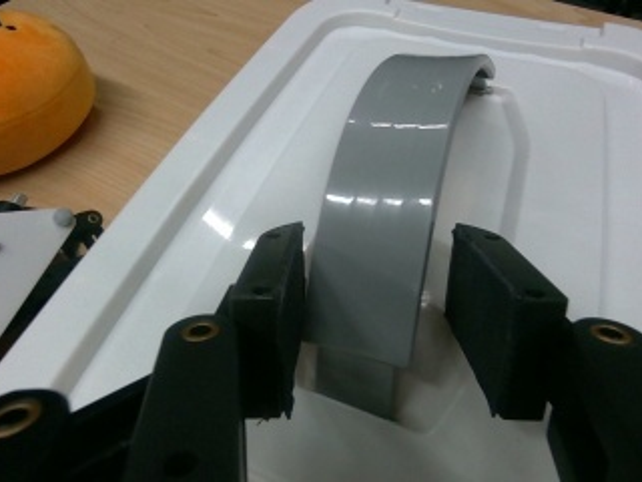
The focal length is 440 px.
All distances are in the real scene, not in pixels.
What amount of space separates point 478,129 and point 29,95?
0.290m

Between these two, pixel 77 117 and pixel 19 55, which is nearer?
pixel 19 55

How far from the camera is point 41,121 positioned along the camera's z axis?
0.304 m

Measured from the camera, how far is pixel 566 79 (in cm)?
16.5

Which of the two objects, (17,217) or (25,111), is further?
(25,111)

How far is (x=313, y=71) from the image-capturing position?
0.612ft

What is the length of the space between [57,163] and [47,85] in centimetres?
6.4

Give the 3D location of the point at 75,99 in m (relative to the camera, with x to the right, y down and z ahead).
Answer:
(-0.178, -0.103, 0.320)

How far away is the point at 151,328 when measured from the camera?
0.133m

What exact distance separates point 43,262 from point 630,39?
231mm

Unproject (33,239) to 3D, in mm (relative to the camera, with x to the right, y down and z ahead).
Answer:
(-99, 0, 152)

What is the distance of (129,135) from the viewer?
0.355 metres

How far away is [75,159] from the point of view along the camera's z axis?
0.342m

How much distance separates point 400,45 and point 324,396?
15.1 centimetres

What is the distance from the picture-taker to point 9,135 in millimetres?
297

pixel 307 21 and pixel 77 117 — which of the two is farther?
pixel 77 117

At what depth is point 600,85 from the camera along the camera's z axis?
16.2cm
